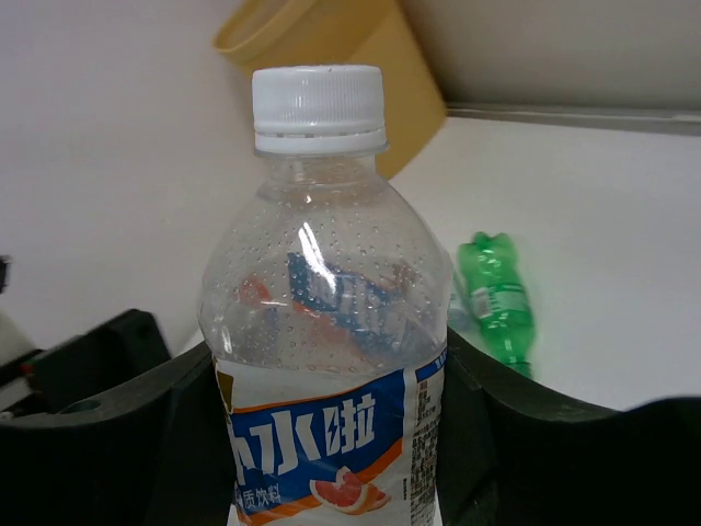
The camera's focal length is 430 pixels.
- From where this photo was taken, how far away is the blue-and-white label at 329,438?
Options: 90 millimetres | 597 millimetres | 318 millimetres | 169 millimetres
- 90 millimetres
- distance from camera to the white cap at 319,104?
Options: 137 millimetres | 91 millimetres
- 91 millimetres
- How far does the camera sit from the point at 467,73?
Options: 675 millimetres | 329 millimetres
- 675 millimetres
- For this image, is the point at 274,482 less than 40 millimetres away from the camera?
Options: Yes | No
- No
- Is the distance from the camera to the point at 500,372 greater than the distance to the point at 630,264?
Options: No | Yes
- No
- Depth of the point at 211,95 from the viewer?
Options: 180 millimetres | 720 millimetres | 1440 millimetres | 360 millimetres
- 720 millimetres
